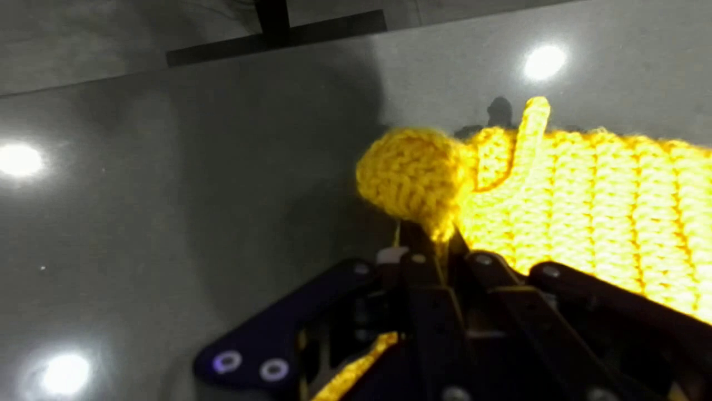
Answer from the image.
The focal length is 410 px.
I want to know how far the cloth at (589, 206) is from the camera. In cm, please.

22.8 cm

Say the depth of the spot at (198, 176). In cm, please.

22.8 cm

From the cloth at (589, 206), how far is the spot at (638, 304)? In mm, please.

137 mm

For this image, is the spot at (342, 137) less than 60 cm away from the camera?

yep

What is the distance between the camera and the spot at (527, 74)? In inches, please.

9.7 in

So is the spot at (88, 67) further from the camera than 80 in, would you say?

nope

